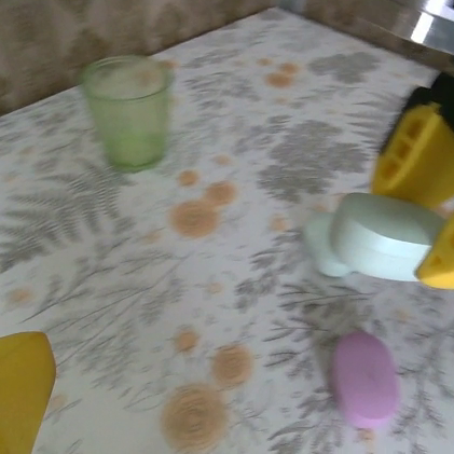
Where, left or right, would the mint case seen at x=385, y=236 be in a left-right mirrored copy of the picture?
left
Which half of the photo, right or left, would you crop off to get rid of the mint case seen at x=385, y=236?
right
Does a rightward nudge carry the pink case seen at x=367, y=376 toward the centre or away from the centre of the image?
away from the centre
